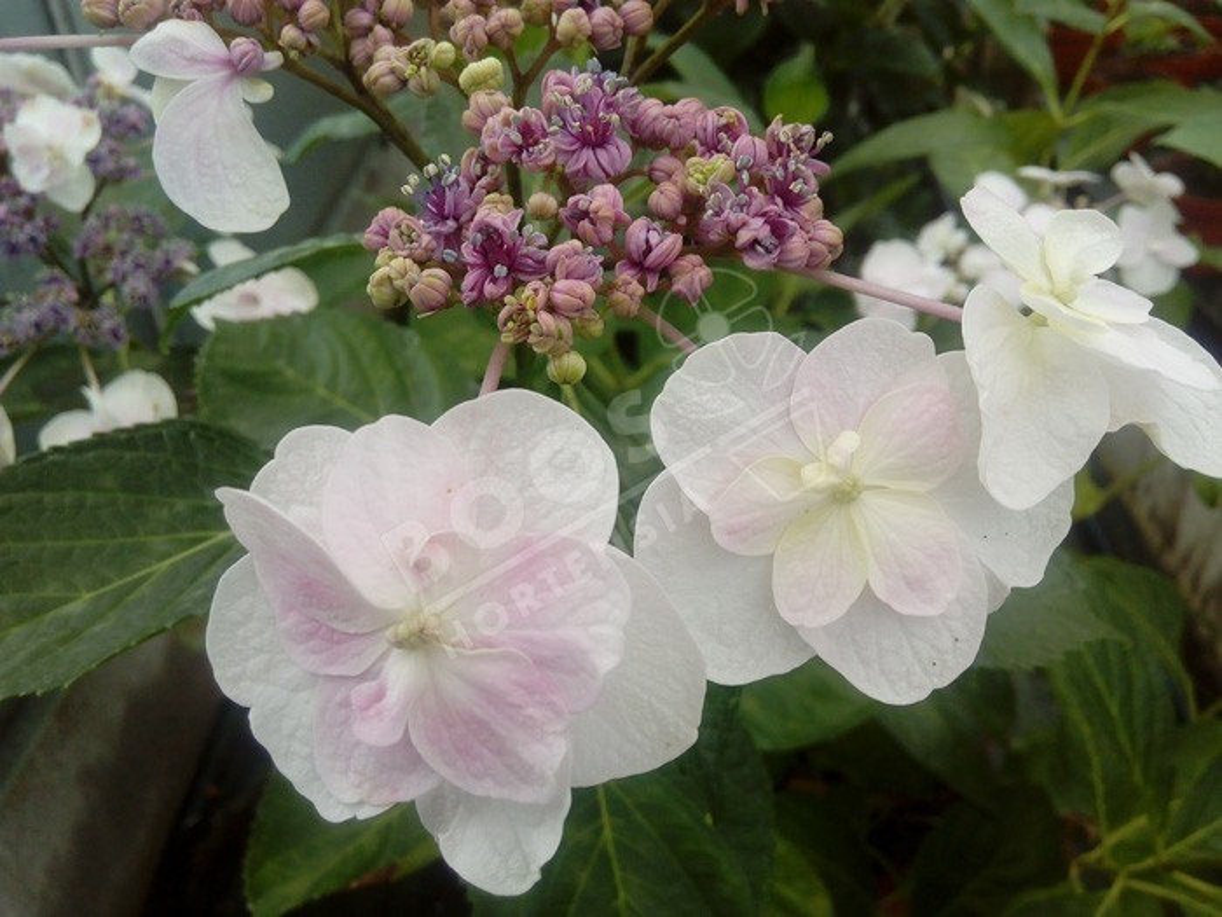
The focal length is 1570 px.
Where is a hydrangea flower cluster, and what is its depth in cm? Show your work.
Pixel: (592, 212)
Edges: (369, 247), (826, 170)
Size in pixels = √((826 - 369)² + (247 - 170)²) = 463 px
Physical size ≈ 5.0 cm
Distance = focal length · physical size / size in pixels = 1570 · 5.0 / 463 = 17.0 cm
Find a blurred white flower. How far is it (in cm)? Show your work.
Pixel: (1076, 358)
Edges: (978, 187), (1208, 474)
Size in pixels = √((1208 - 978)² + (474 - 187)²) = 368 px
Physical size ≈ 3.8 cm
Distance = focal length · physical size / size in pixels = 1570 · 3.8 / 368 = 16.2 cm
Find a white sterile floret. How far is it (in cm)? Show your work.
Pixel: (453, 627)
Edges: (260, 474), (645, 771)
Size in pixels = √((645 - 260)² + (771 - 474)²) = 486 px
Physical size ≈ 4.6 cm
Distance = focal length · physical size / size in pixels = 1570 · 4.6 / 486 = 14.9 cm
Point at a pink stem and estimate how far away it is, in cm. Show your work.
Pixel: (887, 294)
Edges: (795, 271), (962, 315)
Size in pixels = √((962 - 795)² + (315 - 271)²) = 173 px
Physical size ≈ 1.9 cm
Distance = focal length · physical size / size in pixels = 1570 · 1.9 / 173 = 17.2 cm
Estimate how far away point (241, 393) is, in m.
0.250
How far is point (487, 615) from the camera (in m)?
0.150
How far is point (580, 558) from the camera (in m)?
0.146
